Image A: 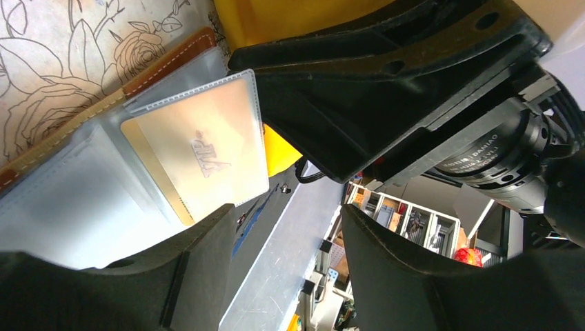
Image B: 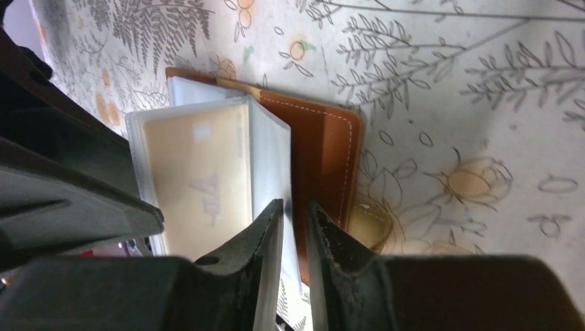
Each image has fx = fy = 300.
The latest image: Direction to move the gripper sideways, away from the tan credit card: right.
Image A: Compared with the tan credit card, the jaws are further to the right in the image.
